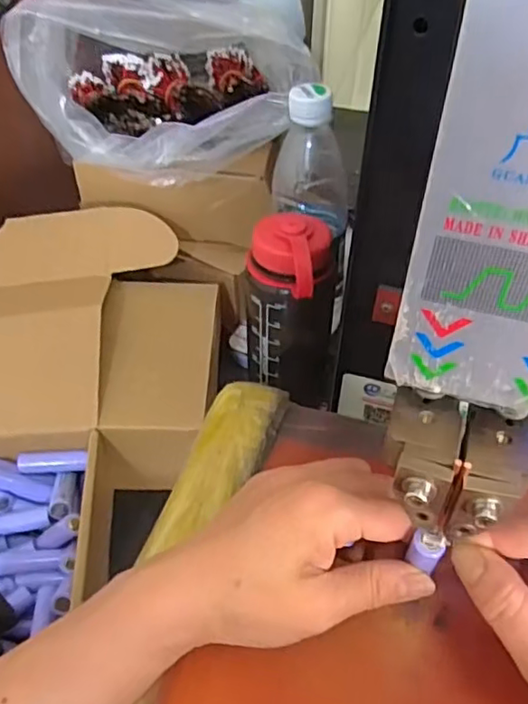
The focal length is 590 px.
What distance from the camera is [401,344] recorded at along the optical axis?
0.204 m

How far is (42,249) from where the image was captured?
0.570 m

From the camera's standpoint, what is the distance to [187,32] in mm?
492

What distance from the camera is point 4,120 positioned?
2.177ft

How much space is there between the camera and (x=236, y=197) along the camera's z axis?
541 millimetres

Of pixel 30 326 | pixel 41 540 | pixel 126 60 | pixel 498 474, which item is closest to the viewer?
pixel 498 474

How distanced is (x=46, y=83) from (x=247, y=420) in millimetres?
334

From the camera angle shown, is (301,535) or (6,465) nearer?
(301,535)

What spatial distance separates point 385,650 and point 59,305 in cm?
43.6

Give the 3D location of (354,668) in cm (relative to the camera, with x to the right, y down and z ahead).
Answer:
(4.0, 13.8, 24.9)

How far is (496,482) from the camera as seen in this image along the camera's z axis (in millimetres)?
209

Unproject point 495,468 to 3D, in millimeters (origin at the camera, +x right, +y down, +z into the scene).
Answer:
(85, 43, 213)

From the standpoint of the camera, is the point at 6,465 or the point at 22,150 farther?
the point at 22,150

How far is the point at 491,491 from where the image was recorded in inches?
8.19

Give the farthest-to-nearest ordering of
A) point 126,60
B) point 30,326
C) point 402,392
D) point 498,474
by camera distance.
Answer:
point 126,60, point 30,326, point 402,392, point 498,474

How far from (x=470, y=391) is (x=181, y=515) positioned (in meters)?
0.167

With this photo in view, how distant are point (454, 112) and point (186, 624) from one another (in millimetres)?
198

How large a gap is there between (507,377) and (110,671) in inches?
7.13

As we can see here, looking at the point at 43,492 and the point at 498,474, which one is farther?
the point at 43,492

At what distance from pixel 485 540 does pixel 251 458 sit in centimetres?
13.6

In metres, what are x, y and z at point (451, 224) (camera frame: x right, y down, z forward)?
(0.054, -0.037, 0.171)

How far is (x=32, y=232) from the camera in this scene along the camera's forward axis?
56.0 centimetres

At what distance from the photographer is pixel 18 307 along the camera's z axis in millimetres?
538
